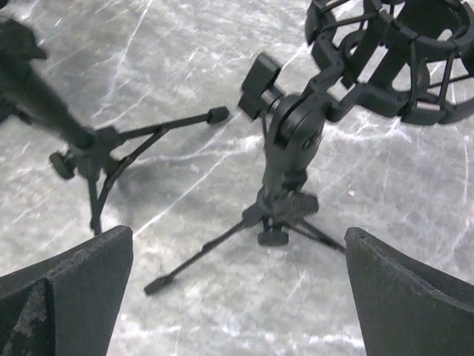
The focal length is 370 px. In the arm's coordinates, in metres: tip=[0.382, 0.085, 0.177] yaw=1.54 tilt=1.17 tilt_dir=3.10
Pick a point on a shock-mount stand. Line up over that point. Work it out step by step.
Shock-mount stand: pixel (403, 32)
Spot straight below the gripper: (239, 270)
Error right in the picture ≈ 0.069 m
Error up in the picture ≈ 0.081 m
Picture right, in the arm's axes = (cos(yaw), sin(yaw)) = (cos(1.54), sin(1.54)) = (0.031, 1.000)
Picture up, in the arm's axes = (-sin(yaw), cos(yaw)) = (-1.000, 0.031)
Move = error right * picture right + error up * picture up = 0.069 * (0.031, 1.000) + 0.081 * (-1.000, 0.031) = (-0.079, 0.072) m
Target = tip + move = (0.382, 0.085) + (-0.079, 0.072) = (0.303, 0.157) m
Distance to move = sqrt((-0.079)^2 + 0.072^2) = 0.107 m
Already lined up (within 0.02 m)? 0.107 >= 0.02, so no
